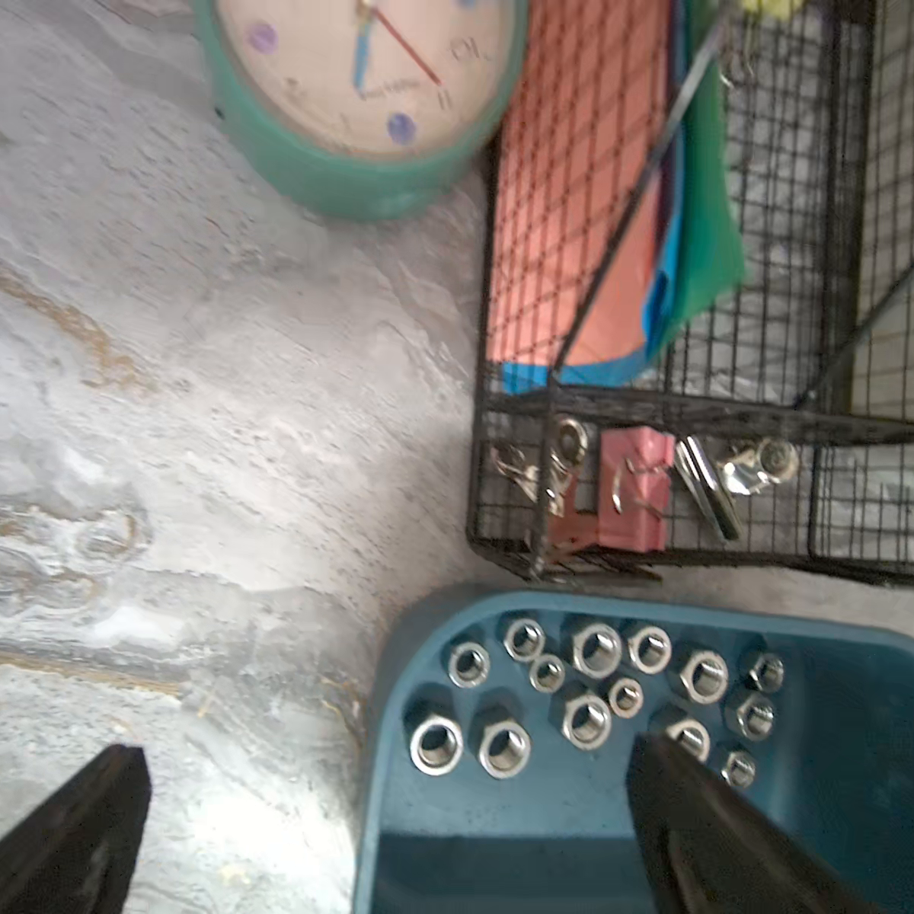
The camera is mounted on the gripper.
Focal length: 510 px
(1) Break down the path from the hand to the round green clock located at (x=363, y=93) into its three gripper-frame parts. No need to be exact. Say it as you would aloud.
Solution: left one centimetre, up twelve centimetres, forward seventeen centimetres
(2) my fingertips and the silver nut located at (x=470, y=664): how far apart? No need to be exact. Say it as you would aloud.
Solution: fourteen centimetres
